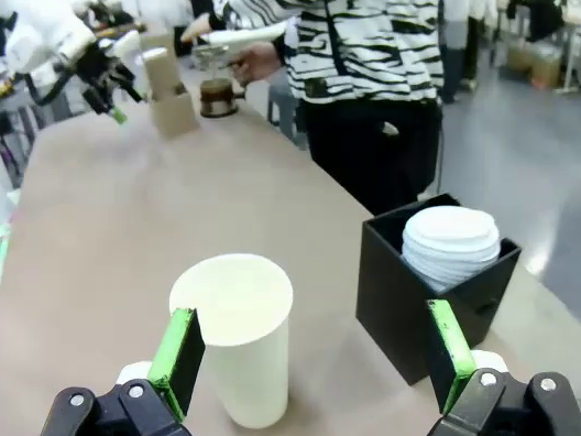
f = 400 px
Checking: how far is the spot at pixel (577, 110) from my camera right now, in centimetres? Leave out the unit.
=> 314.8
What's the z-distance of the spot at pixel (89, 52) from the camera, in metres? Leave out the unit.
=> 0.676
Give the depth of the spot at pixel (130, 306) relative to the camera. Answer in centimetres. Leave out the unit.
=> 48.7
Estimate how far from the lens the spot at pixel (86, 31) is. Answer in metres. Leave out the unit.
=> 0.649
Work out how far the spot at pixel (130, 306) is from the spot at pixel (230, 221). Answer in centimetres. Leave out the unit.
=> 20.8
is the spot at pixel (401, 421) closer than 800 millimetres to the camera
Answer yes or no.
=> yes
